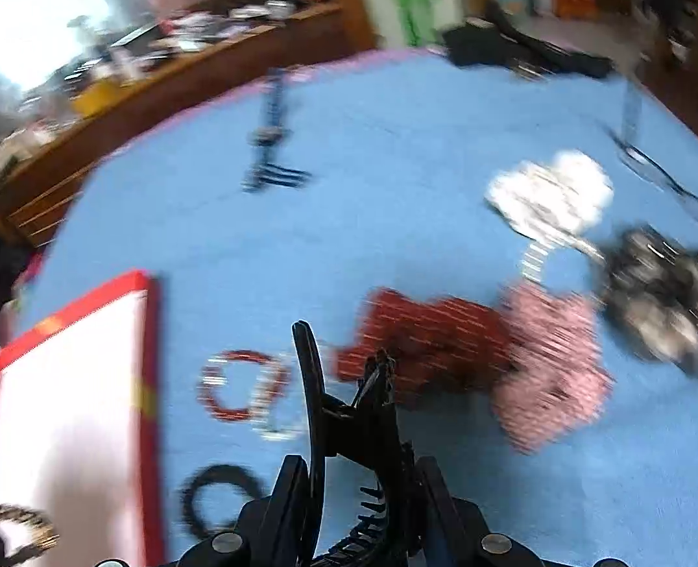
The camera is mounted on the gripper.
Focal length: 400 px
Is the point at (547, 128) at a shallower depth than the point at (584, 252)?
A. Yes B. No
B
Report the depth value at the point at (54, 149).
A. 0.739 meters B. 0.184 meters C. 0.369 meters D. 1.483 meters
A
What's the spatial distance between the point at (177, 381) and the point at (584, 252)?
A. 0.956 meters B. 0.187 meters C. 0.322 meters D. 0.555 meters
C
